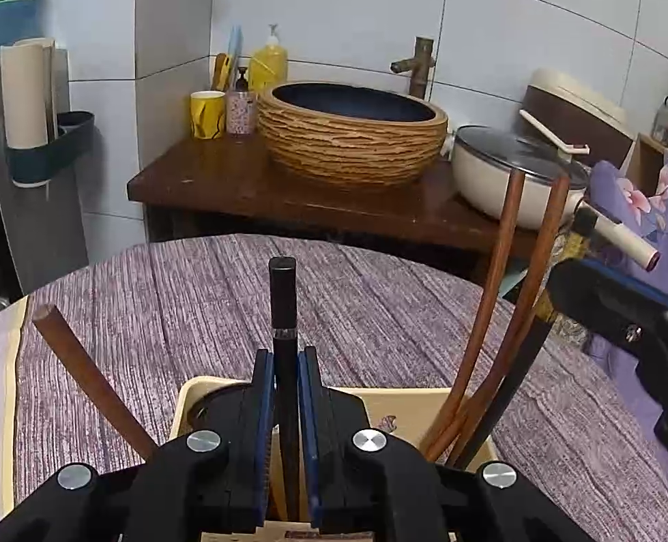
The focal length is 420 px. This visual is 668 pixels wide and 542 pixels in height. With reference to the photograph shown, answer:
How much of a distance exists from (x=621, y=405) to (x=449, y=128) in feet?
2.770

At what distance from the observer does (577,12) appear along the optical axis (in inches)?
32.62

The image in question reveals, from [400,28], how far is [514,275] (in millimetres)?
654

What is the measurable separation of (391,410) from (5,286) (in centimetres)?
73.5

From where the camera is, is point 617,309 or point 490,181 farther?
point 490,181

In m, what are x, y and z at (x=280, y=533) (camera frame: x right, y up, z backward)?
(-0.018, -0.102, -0.138)

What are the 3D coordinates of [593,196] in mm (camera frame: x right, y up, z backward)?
(512, 137, -697)

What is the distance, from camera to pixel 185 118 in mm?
907

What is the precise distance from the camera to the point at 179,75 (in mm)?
815

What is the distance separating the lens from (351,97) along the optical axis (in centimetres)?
92.8

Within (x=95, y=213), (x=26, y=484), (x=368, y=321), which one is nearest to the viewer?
(x=26, y=484)

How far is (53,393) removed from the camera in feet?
1.011

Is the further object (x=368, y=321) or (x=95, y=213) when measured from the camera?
(x=95, y=213)

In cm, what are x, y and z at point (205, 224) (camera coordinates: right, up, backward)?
(-24.3, 8.8, -76.7)

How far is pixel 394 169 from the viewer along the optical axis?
71.4 centimetres

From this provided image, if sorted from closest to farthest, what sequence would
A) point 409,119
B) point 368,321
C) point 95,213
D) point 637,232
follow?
1. point 368,321
2. point 637,232
3. point 95,213
4. point 409,119

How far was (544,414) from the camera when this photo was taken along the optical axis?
0.382m

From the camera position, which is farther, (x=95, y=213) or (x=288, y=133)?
(x=95, y=213)

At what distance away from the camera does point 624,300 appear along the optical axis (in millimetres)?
100

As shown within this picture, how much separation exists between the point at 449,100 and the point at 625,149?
0.484 meters

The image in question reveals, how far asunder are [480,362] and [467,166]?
1.325ft

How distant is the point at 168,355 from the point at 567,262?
35.9 cm

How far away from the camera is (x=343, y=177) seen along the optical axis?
0.716 metres
